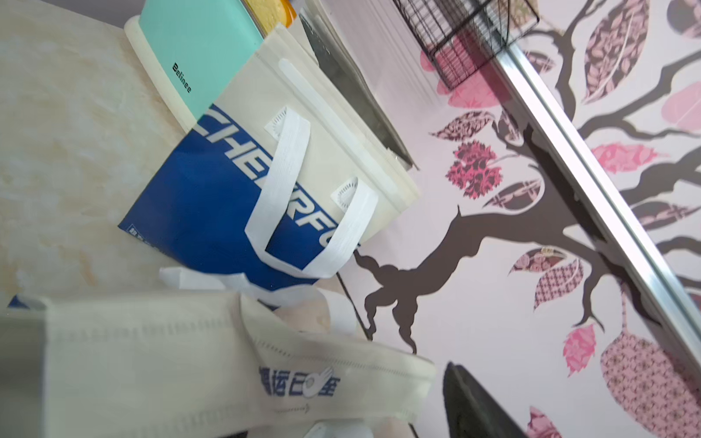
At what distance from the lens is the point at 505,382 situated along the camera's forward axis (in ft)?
1.62

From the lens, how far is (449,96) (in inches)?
18.86

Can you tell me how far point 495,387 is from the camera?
1.650 feet

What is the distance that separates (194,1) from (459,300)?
582 mm

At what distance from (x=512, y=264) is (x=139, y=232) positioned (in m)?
0.51

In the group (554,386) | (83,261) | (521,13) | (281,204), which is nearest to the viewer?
(281,204)

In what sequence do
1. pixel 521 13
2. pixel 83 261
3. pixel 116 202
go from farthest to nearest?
1. pixel 521 13
2. pixel 116 202
3. pixel 83 261

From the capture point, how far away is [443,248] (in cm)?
51.7

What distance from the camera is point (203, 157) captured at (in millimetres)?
266

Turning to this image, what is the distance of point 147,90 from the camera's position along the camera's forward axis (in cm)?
44.3

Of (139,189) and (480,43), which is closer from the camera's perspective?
(139,189)

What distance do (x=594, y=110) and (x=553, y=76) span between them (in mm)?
67

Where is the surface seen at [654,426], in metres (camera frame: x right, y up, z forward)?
(0.411, -0.262, 0.403)

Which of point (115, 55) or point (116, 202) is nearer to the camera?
point (116, 202)

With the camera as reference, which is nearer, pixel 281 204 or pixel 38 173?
pixel 281 204

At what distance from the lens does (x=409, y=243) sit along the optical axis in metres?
0.55

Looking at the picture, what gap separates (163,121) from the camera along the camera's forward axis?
1.439 ft

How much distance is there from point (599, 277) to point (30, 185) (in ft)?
2.25

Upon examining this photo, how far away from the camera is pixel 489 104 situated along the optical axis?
451mm

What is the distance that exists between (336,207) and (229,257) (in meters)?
0.13

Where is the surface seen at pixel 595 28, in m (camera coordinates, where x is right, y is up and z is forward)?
(0.313, 0.227, 0.375)

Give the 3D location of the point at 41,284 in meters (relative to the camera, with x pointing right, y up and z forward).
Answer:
(-0.282, -0.056, 0.264)

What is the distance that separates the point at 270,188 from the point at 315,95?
83 mm
